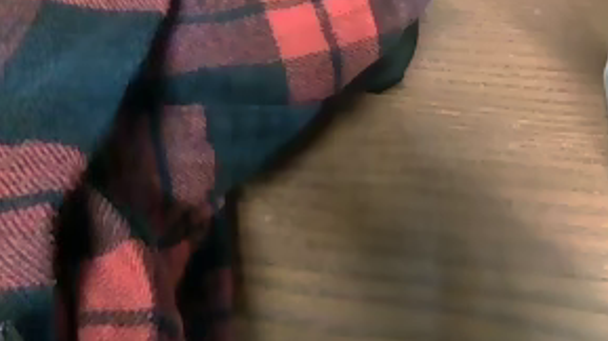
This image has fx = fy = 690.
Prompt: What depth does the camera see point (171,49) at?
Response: The depth is 6.4 inches.

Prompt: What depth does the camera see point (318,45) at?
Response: The depth is 6.8 inches.

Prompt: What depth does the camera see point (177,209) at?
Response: The depth is 6.4 inches.

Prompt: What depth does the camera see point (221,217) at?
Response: The depth is 8.4 inches.

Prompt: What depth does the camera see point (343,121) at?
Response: The depth is 9.2 inches.

